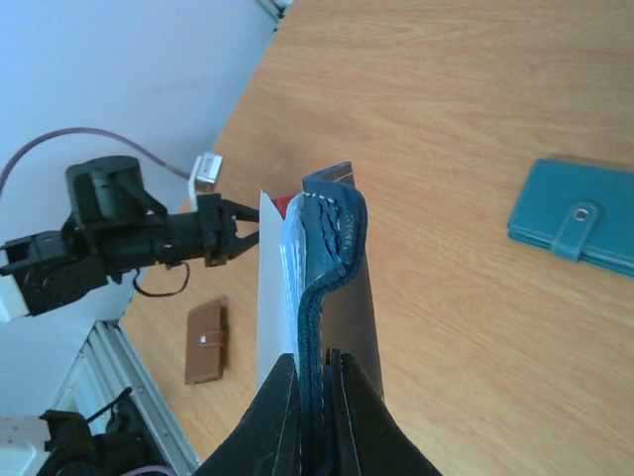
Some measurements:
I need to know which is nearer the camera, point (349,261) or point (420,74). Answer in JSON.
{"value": "point (349,261)"}

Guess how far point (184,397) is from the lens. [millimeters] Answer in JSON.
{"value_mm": 556}

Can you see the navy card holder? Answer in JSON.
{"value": true}

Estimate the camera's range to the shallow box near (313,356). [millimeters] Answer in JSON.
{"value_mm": null}

